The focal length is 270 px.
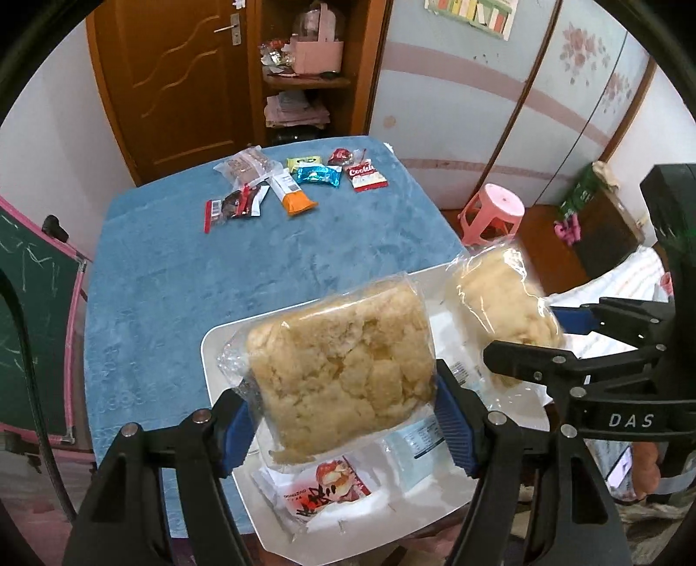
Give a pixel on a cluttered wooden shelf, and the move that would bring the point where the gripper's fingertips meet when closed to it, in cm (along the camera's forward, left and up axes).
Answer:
(305, 79), offset (58.8, 14.6, 80.8)

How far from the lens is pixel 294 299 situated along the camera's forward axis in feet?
1.14

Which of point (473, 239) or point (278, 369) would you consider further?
point (473, 239)

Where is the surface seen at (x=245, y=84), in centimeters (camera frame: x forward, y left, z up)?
(100.6, 52.8, 110.9)

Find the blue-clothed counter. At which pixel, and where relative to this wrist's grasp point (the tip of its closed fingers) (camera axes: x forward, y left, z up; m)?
(218, 270), offset (0.225, 0.185, 0.071)

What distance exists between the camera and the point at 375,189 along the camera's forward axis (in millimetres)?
469

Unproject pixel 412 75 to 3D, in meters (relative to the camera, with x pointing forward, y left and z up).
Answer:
(0.687, -0.233, 0.773)

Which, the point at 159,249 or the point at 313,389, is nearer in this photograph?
the point at 313,389

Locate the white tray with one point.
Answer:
(218, 344)

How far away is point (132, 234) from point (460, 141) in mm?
1275

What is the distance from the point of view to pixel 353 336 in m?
0.09

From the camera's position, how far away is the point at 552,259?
1.41m

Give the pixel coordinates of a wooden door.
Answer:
(174,83)

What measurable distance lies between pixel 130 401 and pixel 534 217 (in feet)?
7.52

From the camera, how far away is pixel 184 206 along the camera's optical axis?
409 millimetres

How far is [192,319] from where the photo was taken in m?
0.32

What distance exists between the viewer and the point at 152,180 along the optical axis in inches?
50.00

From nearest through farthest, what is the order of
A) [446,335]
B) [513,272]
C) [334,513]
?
[513,272]
[334,513]
[446,335]

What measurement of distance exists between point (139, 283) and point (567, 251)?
2.31 meters

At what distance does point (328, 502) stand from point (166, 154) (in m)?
1.78

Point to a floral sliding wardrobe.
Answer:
(544, 87)

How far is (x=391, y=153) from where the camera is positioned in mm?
541
